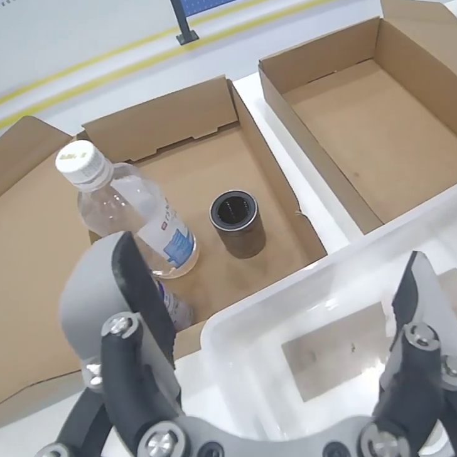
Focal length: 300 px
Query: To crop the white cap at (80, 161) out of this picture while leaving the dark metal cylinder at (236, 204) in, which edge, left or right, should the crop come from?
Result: left
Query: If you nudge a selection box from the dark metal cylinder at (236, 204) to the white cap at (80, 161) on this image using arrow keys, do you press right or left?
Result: left
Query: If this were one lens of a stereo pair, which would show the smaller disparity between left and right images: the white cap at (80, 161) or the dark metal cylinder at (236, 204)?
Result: the dark metal cylinder
